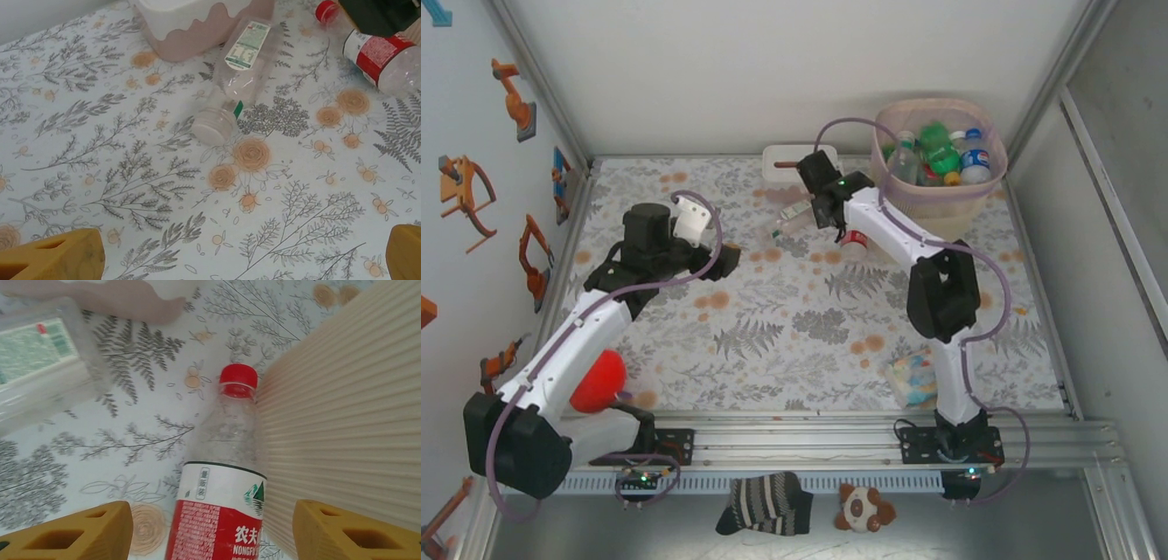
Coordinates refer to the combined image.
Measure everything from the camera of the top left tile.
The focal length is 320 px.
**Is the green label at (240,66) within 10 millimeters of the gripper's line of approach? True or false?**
False

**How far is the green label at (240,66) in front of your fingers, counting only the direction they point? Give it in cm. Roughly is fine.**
Approximately 27 centimeters

